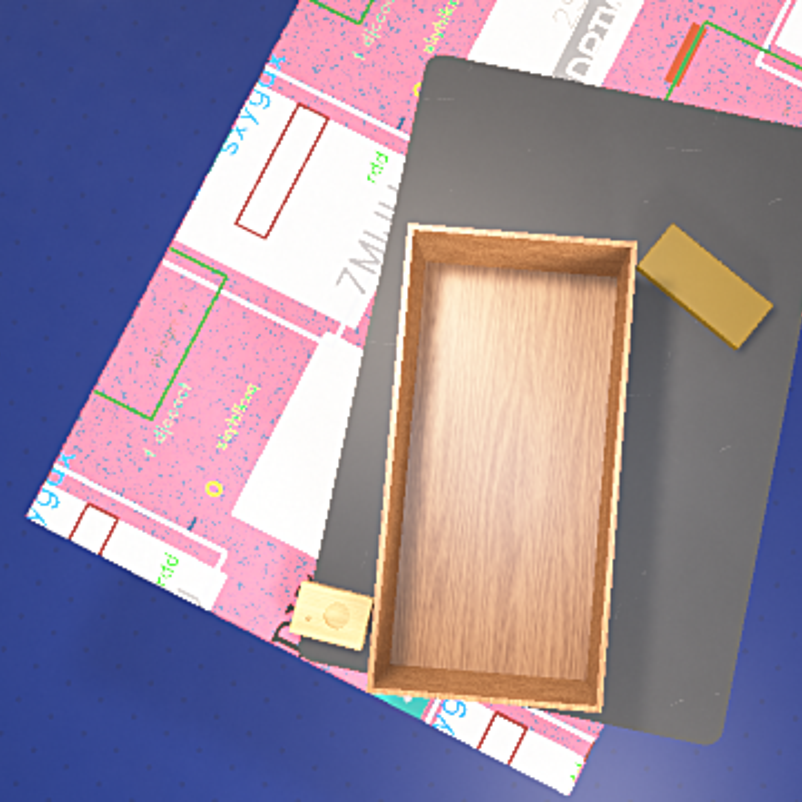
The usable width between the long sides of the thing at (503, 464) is 164 mm.
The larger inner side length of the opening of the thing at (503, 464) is 341 mm.
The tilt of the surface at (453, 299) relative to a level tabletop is 0°.
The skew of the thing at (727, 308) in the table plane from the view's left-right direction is 40°.
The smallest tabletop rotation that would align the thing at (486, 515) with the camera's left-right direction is 85°.
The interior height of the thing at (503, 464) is 131 mm.
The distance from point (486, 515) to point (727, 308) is 267 mm.
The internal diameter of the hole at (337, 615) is 21 mm.
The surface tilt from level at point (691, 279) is 0°.
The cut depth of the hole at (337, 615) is 7 mm.
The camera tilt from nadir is 7°.
